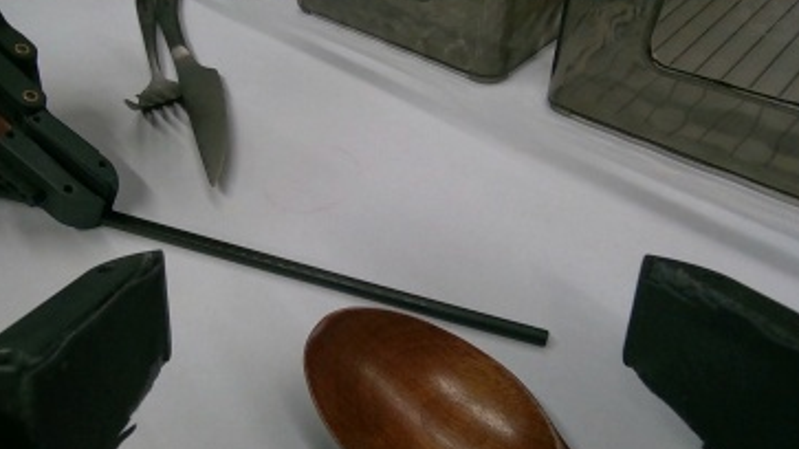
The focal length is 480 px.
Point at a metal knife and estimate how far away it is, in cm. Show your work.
Position in the image: (201, 80)
Edge pixels: (180, 88), (218, 77)
Size in pixels = √((218 − 180)² + (88 − 77)²) = 40 px
Physical size ≈ 2.0 cm
Depth = focal length × physical size / size in pixels = 480 × 2.0 / 40 = 24.0 cm
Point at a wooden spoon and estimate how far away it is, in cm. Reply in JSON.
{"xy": [436, 421], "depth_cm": 10.9}
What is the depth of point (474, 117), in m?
0.20
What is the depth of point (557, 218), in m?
0.16
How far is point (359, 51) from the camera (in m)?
0.25
